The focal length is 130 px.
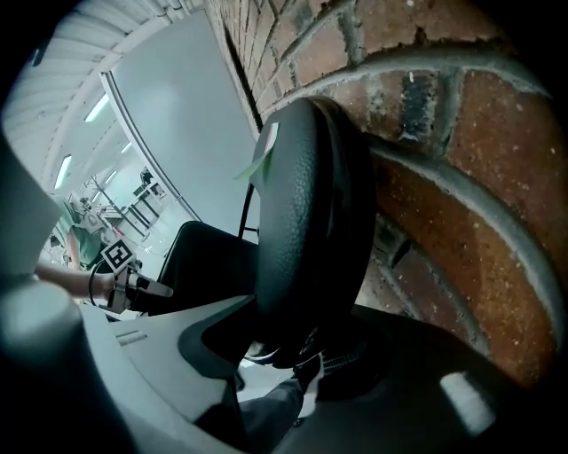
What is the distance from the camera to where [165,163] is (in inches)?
19.17

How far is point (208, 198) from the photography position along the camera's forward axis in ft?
2.23

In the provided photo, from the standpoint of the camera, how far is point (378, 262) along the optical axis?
136mm

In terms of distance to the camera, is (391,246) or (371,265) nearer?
(391,246)

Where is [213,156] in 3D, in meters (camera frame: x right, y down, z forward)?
(-0.336, -0.360, 0.550)

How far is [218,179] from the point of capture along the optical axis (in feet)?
2.07

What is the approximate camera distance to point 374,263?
0.476 ft

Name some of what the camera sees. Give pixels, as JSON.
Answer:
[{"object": "backrest", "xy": [302, 213]}]

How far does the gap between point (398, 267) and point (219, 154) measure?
0.73 m

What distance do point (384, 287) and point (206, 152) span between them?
76.5 cm

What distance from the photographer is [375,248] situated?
13.4 cm

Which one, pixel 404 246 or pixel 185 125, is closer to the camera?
pixel 404 246

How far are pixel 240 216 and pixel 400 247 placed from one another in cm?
82.6

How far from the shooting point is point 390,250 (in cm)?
11.0

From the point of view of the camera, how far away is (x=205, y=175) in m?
0.59

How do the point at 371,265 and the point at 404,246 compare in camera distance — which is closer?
the point at 404,246

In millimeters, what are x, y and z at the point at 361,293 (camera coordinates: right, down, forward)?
(143, 112, 217)
